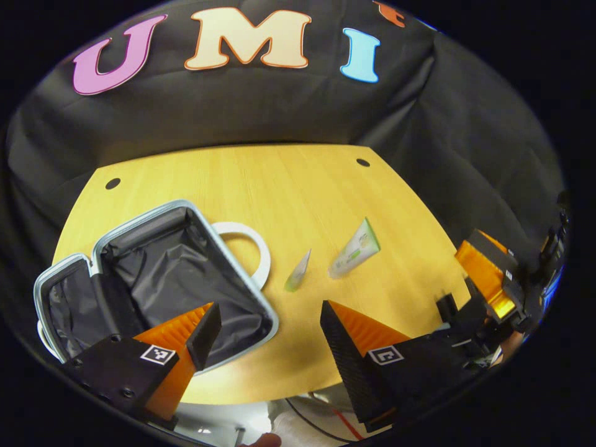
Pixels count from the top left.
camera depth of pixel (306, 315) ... 317 mm
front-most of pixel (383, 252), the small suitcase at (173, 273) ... the small suitcase at (173, 273)
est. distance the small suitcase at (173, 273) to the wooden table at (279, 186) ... 352 mm
